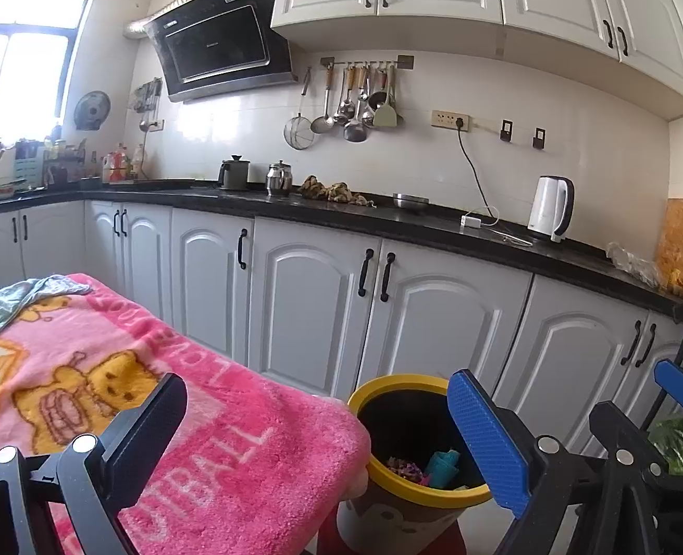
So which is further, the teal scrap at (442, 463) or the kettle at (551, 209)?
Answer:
kettle
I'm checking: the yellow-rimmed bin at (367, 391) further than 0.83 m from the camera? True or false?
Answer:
False.
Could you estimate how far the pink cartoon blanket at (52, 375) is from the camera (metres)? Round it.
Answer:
0.28
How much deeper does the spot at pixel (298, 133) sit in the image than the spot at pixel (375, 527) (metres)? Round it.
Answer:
1.02
